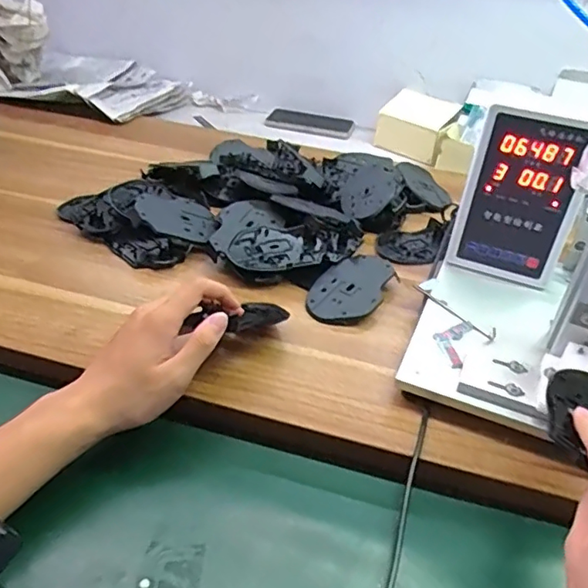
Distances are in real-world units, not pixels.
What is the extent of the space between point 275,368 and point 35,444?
200mm

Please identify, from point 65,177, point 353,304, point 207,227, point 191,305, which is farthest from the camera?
point 65,177

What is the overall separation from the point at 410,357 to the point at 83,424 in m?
0.268

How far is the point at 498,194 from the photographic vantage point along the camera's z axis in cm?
55.7

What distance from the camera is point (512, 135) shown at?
525 mm

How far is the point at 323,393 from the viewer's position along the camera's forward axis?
474 millimetres

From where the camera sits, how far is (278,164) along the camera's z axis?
82.6 cm

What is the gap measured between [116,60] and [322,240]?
0.804 m

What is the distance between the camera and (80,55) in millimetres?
1178

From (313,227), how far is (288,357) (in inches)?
7.16

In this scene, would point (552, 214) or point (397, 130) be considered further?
point (397, 130)

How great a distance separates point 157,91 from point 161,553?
0.942 meters

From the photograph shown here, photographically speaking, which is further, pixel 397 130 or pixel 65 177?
pixel 397 130

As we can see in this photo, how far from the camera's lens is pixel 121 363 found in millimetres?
413

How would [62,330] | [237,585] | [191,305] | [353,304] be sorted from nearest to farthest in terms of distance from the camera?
[237,585] < [191,305] < [62,330] < [353,304]

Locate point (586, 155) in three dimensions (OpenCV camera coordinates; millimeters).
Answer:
(205, -97, 387)

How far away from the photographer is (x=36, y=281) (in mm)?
584

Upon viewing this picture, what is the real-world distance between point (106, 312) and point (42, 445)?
0.587 feet

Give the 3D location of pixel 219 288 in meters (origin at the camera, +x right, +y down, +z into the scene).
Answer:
(-0.061, -0.005, 0.451)

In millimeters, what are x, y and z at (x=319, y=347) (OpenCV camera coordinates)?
(25, 52, 534)

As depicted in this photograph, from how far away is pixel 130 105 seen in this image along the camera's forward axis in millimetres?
986

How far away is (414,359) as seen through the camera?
0.479 meters

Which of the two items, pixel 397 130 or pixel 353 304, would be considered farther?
pixel 397 130
